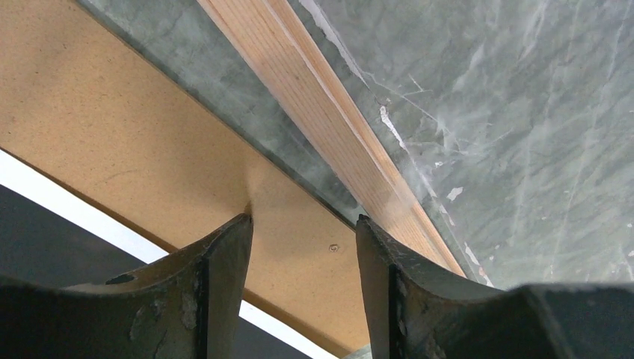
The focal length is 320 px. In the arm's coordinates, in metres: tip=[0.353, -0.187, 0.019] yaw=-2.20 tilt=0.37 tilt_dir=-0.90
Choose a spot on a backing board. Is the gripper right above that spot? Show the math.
Backing board: pixel (112, 127)
Where the gripper would land: (301, 209)
Offset right in the image ≈ -0.073 m
Offset up in the image ≈ 0.044 m
Image right, in the arm's axes = (cos(yaw), sin(yaw)) = (cos(-2.20), sin(-2.20)) = (-0.589, -0.808)
Image up, in the arm's axes = (-sin(yaw), cos(yaw)) = (0.808, -0.589)
Move = offset right × image right + offset up × image up = -0.073 × (-0.589, -0.808) + 0.044 × (0.808, -0.589) = (0.079, 0.033) m
Goal = tip + move = (0.353, -0.187) + (0.079, 0.033) = (0.432, -0.154) m
Length of the move = √(0.079² + 0.033²) = 0.086 m
Lined up (within 0.02 m)? 0.086 ≥ 0.02, so no
